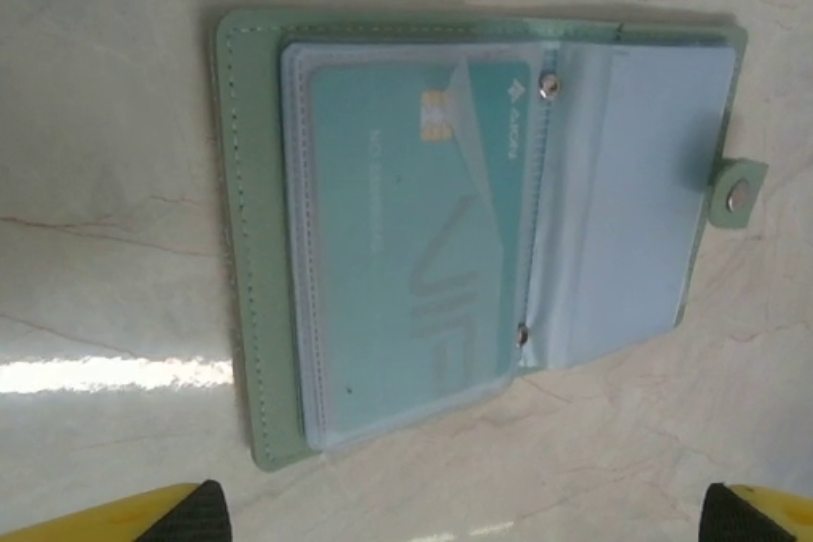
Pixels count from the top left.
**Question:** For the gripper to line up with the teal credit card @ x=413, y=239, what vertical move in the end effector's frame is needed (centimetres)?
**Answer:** 1.7 cm up

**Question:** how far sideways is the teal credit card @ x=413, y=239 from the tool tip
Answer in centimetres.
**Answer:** 1.1 cm left

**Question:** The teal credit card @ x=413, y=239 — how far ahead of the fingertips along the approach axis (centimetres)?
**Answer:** 6.6 cm

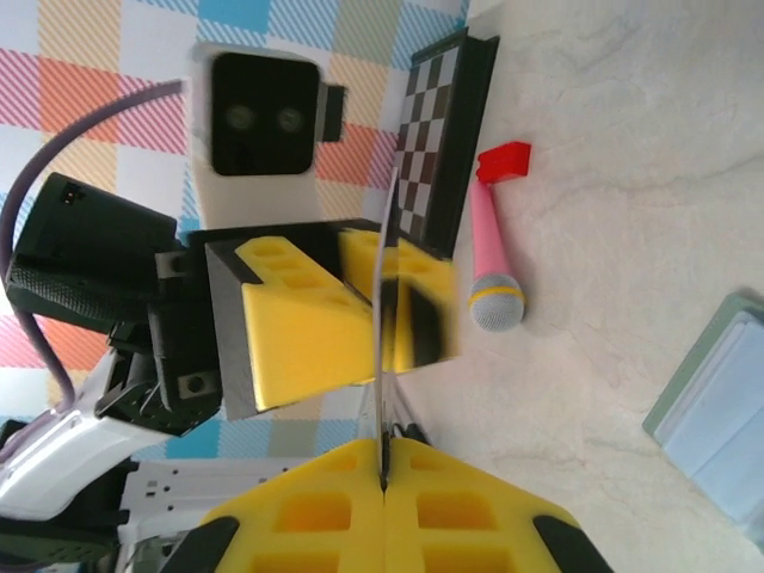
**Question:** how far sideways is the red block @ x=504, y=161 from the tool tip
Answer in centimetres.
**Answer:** 12.4 cm right

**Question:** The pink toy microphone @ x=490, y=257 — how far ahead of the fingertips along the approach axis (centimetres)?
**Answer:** 35.5 cm

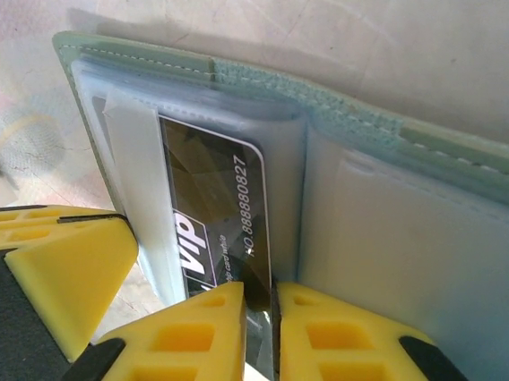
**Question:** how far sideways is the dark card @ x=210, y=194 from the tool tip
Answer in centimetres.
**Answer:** 1.2 cm left

